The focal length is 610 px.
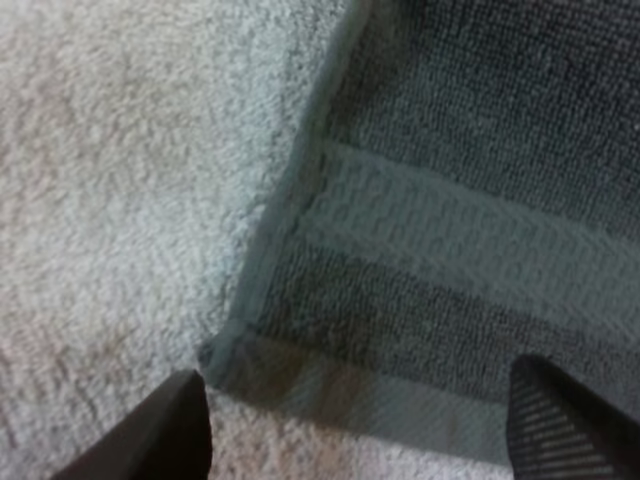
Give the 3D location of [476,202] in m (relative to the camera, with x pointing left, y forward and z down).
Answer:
(-0.042, 0.180, -0.014)

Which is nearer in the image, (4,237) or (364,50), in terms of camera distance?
(4,237)

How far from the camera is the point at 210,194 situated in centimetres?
16.0

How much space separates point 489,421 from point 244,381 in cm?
7.3

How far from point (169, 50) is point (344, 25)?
0.050 meters

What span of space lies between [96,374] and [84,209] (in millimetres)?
40

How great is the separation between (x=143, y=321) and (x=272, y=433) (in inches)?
1.71

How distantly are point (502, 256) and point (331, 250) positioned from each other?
0.052 m

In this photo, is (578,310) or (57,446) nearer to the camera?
(57,446)

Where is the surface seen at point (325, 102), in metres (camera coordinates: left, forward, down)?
(0.002, 0.172, -0.042)

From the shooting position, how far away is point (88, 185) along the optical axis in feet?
0.489

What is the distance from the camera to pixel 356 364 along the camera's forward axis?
16.5 cm

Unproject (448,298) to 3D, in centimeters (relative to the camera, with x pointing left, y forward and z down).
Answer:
(-3.3, 17.5, 1.4)

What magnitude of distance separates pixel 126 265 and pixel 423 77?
0.323 ft

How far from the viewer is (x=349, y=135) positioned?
173mm

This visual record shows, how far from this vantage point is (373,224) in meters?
0.170

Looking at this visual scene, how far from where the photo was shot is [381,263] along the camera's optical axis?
6.67 inches

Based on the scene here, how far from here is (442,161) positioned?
17.9 centimetres

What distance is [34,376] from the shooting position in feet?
0.458

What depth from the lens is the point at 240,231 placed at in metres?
0.161

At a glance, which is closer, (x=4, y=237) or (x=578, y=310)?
(x=4, y=237)
